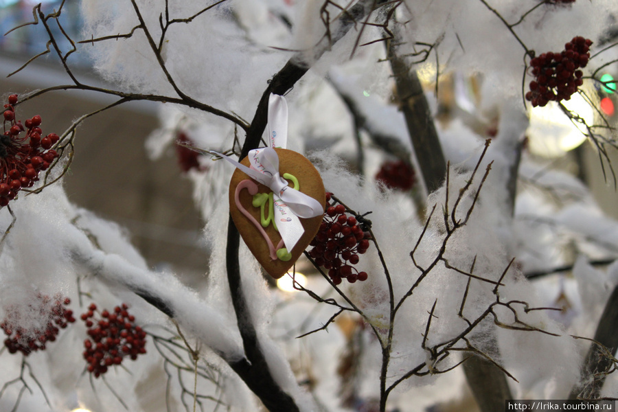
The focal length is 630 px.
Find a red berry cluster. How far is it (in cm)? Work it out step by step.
Pixel: (339, 244)
Endpoints: (331, 193), (347, 281)
Size in pixels = sqrt((347 - 331)^2 + (281 - 193)^2) = 89 px
Actual size ≈ 7.1 cm
Distance = focal length * actual size / size in pixels = 630 * 7.1 / 89 = 50.3 cm
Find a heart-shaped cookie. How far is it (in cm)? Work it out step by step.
Pixel: (262, 214)
Endpoints: (262, 266), (287, 150)
Size in pixels = sqrt((287 - 262)^2 + (266 - 150)^2) = 119 px
Actual size ≈ 9.1 cm
Distance = focal length * actual size / size in pixels = 630 * 9.1 / 119 = 48.2 cm
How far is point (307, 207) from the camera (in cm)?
45.9
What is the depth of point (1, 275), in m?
0.539
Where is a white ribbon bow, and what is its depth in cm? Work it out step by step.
Pixel: (277, 183)
Endpoints: (271, 94), (294, 245)
Size in pixels = sqrt((294 - 271)^2 + (245 - 94)^2) = 153 px
Actual size ≈ 11.5 cm
Distance = focal length * actual size / size in pixels = 630 * 11.5 / 153 = 47.4 cm
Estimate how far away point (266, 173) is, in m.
0.478
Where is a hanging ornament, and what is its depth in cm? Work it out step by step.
Pixel: (276, 197)
Endpoints: (272, 94), (279, 277)
Size in pixels = sqrt((279 - 272)^2 + (277 - 94)^2) = 183 px
Actual size ≈ 13.9 cm
Distance = focal length * actual size / size in pixels = 630 * 13.9 / 183 = 47.9 cm
